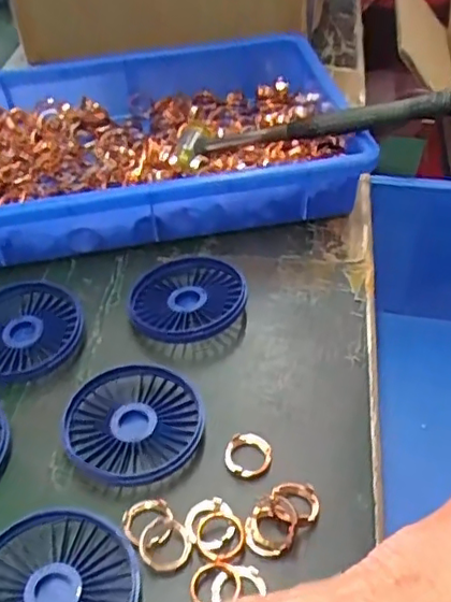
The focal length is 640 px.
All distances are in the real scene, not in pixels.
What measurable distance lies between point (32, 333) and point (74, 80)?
0.317 metres

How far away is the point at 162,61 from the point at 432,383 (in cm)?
59.7

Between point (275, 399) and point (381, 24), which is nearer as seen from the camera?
point (275, 399)

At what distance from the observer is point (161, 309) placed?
0.478m

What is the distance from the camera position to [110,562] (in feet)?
1.101

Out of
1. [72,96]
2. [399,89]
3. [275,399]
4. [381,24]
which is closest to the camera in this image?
[275,399]

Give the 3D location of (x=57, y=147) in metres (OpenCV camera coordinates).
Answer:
(-0.161, -0.145, 0.620)

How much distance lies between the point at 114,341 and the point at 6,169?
232 mm

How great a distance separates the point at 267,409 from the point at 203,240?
0.178 metres

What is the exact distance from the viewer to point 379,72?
128.9 cm

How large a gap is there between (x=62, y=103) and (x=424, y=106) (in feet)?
1.133

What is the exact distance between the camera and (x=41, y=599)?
320 mm

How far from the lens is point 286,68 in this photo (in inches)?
26.47

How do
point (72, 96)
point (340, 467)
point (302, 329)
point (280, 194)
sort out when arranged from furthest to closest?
point (72, 96), point (280, 194), point (302, 329), point (340, 467)

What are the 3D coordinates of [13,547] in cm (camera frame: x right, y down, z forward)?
(-12.2, 14.1, 35.6)

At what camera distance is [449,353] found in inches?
38.03

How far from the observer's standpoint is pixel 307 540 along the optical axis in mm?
350

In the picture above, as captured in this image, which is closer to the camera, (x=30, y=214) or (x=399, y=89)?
(x=30, y=214)

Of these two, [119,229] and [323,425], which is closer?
[323,425]

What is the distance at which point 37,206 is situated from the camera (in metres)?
0.480

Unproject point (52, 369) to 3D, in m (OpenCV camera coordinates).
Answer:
(-0.120, 0.047, 0.440)

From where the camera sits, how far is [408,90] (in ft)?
4.295

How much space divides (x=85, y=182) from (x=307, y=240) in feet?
0.691
